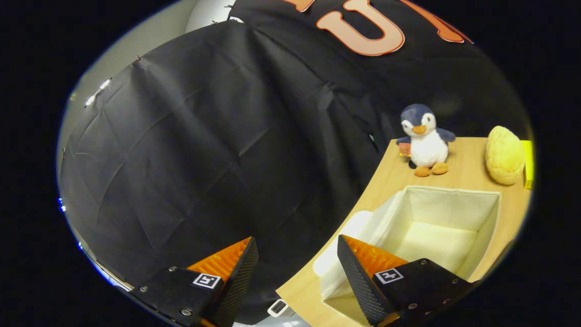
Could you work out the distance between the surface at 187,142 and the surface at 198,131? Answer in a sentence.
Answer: The distance separating the surface at 187,142 and the surface at 198,131 is roughly 0.071 m.
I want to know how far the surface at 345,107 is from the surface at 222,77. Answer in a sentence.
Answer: The direct distance between the surface at 345,107 and the surface at 222,77 works out to 0.641 m.
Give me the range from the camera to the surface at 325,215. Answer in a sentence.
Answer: The camera sees the surface at 325,215 at a depth of 0.849 m.
